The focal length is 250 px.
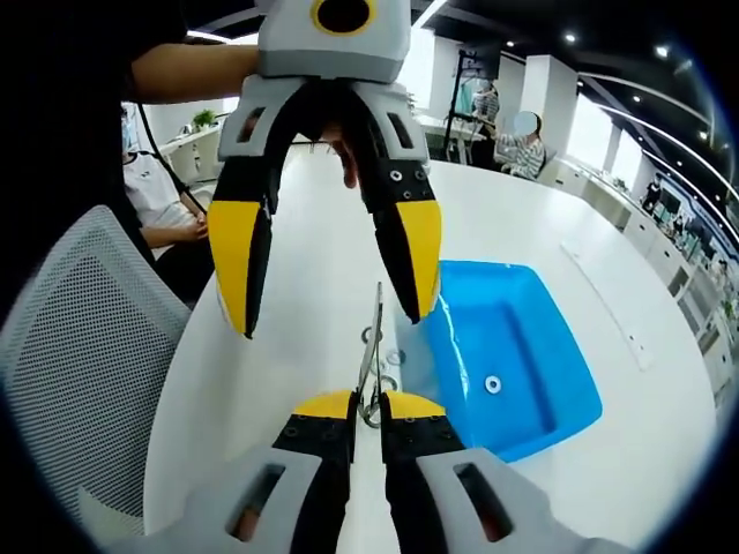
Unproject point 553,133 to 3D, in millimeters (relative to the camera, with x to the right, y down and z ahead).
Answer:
(3001, -2457, 2579)

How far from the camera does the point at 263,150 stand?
3.21 inches

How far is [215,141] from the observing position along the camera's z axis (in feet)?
7.686

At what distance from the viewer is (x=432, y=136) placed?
2188mm

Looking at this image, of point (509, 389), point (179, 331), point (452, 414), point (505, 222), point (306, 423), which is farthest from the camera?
point (505, 222)

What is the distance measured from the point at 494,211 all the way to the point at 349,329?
0.396 meters

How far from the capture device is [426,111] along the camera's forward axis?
10.589ft

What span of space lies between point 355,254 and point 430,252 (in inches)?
8.03

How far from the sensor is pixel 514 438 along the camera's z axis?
0.138 m

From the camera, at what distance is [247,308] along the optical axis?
83mm

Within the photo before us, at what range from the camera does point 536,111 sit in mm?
2464

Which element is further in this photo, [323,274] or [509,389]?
[323,274]

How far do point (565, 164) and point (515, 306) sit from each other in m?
3.575

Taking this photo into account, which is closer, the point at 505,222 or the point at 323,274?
the point at 323,274

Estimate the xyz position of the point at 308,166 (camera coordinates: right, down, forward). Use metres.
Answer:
(-0.158, -0.298, 0.564)

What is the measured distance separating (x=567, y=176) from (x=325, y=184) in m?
3.439

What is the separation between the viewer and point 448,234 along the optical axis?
0.347m

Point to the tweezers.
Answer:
(373,347)
